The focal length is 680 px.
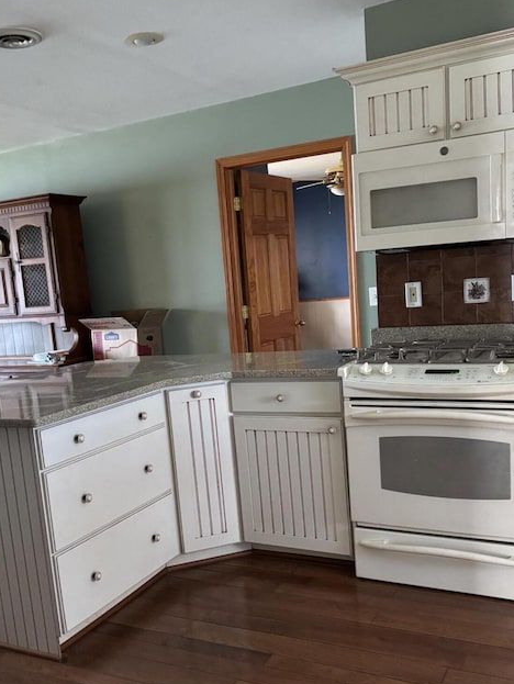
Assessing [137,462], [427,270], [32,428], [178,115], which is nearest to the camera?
[32,428]

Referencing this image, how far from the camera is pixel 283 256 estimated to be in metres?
5.16

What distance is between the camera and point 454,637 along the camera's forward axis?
7.42 feet

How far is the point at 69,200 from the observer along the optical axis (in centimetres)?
497

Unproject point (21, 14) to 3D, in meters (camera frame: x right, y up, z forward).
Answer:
(-0.98, 1.36, 2.87)

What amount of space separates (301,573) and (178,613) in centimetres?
56

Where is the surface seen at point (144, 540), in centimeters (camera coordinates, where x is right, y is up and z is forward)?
(-46, -81, 270)

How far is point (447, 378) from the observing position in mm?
2485

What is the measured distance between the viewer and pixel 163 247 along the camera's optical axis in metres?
5.01

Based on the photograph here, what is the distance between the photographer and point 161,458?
2.83m

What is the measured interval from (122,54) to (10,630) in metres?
2.72

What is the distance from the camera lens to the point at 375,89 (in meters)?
2.91

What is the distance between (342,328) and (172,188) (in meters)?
3.26

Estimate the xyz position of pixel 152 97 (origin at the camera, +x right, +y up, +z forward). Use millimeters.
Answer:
(-656, 1523, 4294)

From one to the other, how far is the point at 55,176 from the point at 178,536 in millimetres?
3454

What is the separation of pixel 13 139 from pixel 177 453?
3.32 meters

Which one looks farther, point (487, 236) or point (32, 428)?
point (487, 236)

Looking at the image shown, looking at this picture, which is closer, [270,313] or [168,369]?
[168,369]

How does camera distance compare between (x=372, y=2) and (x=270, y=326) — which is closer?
(x=372, y=2)

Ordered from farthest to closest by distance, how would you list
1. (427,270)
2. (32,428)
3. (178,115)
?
(178,115)
(427,270)
(32,428)

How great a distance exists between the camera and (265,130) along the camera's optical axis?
4.49m

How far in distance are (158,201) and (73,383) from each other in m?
2.43

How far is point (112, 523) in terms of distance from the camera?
2.53 meters
